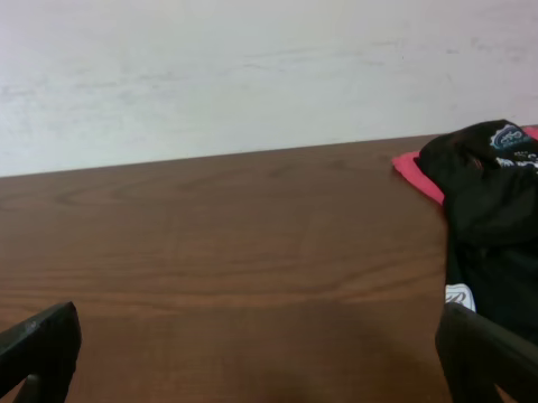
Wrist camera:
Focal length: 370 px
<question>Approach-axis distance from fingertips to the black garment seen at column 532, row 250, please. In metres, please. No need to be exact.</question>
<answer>around 0.20m</answer>
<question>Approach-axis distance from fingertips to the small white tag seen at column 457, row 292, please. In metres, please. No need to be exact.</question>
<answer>around 0.17m</answer>
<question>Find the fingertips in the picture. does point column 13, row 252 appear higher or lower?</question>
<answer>higher</answer>
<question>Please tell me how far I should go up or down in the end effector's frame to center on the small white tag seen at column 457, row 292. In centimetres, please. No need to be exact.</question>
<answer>down by 12cm</answer>
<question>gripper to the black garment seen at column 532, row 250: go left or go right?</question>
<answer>right</answer>
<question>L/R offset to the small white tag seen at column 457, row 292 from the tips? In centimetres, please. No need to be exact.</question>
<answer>right by 17cm</answer>
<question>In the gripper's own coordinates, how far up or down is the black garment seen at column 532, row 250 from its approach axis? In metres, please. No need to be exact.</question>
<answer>down by 0.10m</answer>
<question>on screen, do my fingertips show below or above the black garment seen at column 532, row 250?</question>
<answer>below</answer>
